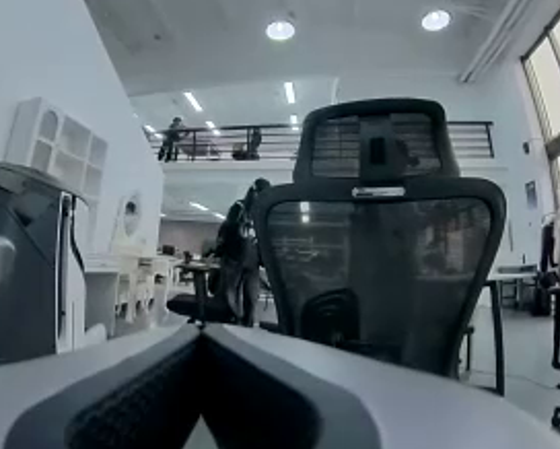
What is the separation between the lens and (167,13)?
513.4 cm

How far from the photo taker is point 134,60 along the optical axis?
5.965 m

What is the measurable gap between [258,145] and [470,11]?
4.905 metres

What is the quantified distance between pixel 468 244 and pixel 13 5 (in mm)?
3102

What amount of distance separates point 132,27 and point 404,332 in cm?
731.7

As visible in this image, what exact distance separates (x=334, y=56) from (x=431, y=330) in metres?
6.192

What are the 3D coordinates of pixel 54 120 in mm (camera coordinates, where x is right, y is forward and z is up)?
(-1804, 1986, 813)

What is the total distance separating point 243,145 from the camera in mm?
6809

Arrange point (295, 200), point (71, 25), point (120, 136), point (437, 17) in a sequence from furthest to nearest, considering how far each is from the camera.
1. point (437, 17)
2. point (120, 136)
3. point (71, 25)
4. point (295, 200)

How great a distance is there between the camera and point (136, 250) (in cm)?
385.0

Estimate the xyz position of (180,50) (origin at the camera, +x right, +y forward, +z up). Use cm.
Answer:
(-208.0, 593.0, 384.2)

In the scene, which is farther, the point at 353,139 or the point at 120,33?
the point at 120,33

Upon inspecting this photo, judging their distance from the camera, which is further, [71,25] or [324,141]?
[71,25]

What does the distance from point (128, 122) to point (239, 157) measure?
324.5cm

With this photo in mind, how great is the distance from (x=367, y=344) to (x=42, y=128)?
8.279ft

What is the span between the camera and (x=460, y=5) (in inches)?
180.72

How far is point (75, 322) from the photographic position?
1096 millimetres

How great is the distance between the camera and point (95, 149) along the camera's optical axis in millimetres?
2647

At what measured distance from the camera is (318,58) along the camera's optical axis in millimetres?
5774

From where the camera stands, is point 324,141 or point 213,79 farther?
point 213,79

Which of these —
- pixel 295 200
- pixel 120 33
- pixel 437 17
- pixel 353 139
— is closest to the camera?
pixel 353 139

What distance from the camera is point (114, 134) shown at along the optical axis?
3213mm

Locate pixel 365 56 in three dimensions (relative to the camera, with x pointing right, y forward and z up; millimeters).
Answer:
(1809, 5664, 3190)
